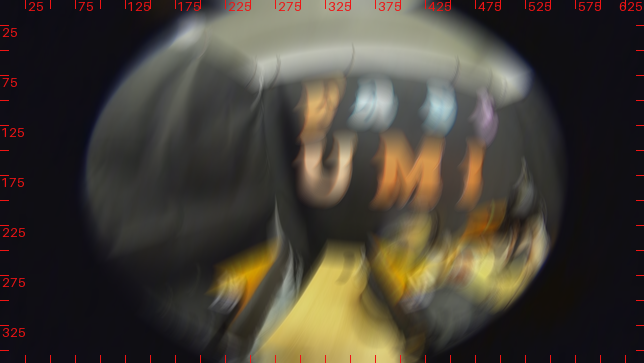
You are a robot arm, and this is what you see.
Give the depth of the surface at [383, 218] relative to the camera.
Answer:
It's roughly 81.0 centimeters from the lens.
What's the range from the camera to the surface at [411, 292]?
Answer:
It's about 6.1 centimeters away.
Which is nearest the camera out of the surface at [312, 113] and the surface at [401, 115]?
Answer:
The surface at [401, 115] is nearer.
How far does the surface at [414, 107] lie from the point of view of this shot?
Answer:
Depth: 69.8 centimeters.
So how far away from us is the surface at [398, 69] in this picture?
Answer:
That's 68.4 centimeters.
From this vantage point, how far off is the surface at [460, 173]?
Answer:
65.4 centimeters.
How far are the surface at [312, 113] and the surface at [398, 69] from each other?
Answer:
I'd say 66.1 centimeters.
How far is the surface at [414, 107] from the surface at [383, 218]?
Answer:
About 72.2 centimeters apart.
